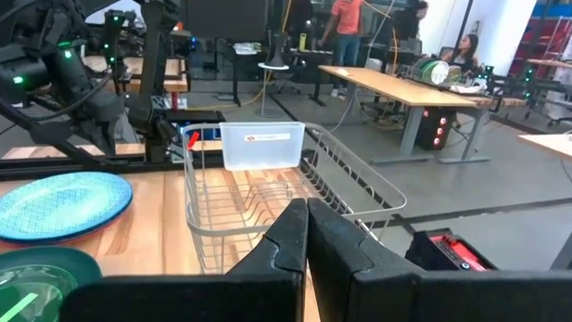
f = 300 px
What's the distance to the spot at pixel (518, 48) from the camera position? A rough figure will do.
14 ft
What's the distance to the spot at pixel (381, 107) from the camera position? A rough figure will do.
14 ft
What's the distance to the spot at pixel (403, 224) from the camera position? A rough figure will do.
7 ft
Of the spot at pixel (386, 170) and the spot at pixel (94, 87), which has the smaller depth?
The spot at pixel (94, 87)
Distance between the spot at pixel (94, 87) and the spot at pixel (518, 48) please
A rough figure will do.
18 ft
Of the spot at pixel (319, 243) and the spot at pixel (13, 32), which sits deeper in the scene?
The spot at pixel (13, 32)
